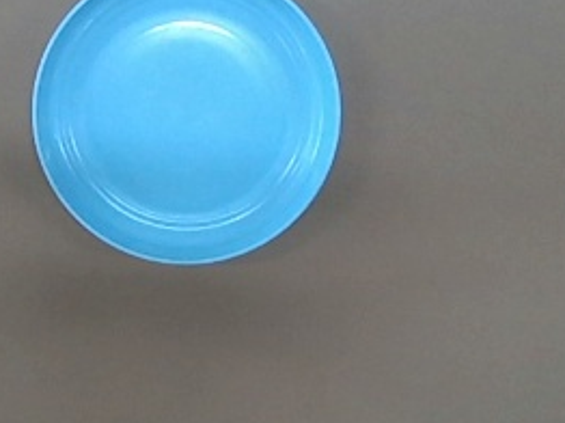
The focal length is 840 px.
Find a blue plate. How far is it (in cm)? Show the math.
Pixel: (186, 108)
Endpoints: (78, 3), (296, 222)
Span in pixels = √((296 - 78)² + (222 - 3)²) = 309 px
Physical span ≈ 19.8 cm
Distance = focal length · physical span / span in pixels = 840 · 19.8 / 309 = 53.8 cm
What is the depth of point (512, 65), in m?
0.56
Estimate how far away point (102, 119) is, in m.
0.55
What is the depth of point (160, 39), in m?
0.54
